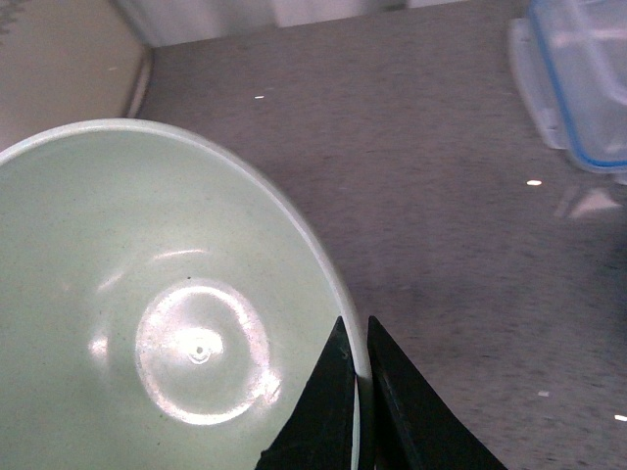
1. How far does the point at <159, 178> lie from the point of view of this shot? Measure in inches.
4.5 inches
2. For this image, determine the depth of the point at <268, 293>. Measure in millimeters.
128 millimeters
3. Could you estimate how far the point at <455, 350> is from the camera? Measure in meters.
0.245 meters
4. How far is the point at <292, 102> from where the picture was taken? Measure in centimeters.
37.4 centimeters
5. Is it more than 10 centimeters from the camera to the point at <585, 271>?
yes
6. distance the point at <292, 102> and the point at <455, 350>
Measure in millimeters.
264 millimeters
